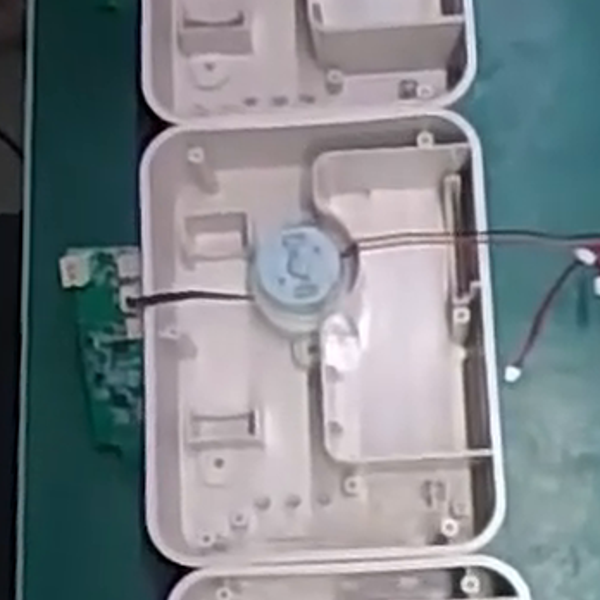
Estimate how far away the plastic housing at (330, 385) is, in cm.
38.9
